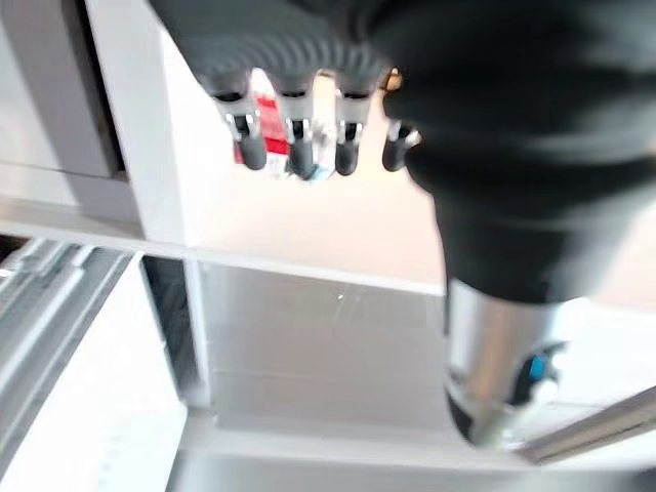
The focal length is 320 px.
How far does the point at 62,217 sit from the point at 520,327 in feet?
1.336

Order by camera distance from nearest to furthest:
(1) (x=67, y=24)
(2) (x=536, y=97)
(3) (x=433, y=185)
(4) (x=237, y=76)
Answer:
(2) (x=536, y=97)
(3) (x=433, y=185)
(4) (x=237, y=76)
(1) (x=67, y=24)

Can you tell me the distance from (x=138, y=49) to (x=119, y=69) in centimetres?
2.2

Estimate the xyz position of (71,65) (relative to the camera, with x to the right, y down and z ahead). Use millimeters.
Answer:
(-194, -147, 235)

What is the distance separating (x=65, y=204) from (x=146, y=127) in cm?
15.7

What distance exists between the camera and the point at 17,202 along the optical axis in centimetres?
32.0

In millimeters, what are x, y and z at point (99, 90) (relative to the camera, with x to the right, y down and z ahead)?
(-183, -135, 251)

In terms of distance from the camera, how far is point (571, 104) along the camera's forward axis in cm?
4.3

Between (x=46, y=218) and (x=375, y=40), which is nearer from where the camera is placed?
(x=375, y=40)

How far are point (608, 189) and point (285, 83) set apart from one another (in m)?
0.113

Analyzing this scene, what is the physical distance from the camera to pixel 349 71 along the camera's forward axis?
0.082 metres

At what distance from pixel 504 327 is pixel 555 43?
0.056m

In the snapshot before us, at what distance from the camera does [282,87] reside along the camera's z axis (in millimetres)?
130

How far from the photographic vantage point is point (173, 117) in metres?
0.238

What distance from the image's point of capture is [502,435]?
0.309 feet

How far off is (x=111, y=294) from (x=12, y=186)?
137 mm

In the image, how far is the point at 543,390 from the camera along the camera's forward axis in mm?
82

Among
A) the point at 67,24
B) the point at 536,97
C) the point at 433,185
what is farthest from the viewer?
the point at 67,24

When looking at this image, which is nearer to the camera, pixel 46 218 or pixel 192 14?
pixel 192 14

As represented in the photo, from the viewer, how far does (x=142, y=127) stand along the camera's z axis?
0.245 meters

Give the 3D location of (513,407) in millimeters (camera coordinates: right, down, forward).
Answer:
(47, 38, 86)

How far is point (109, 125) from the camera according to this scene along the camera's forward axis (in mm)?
271
